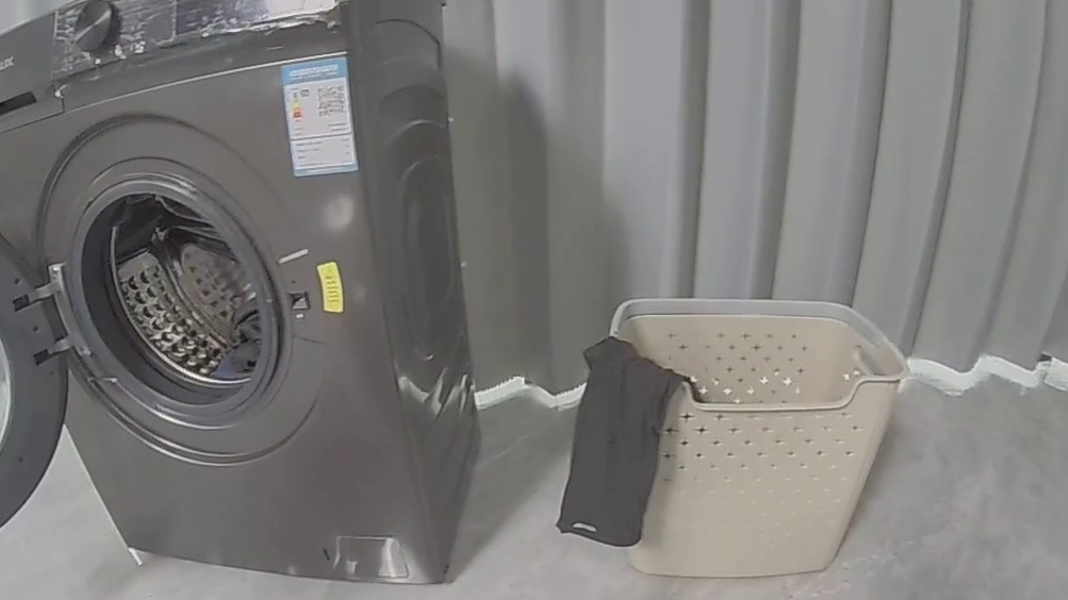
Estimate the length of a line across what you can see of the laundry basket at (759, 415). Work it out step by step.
Actual size ≈ 42.2 cm
Endpoints: (759, 302), (759, 575)
Size in pixels = 575 - 302 = 273 px
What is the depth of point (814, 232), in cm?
113.0
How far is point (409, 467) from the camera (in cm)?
67.1
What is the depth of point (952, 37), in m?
0.91
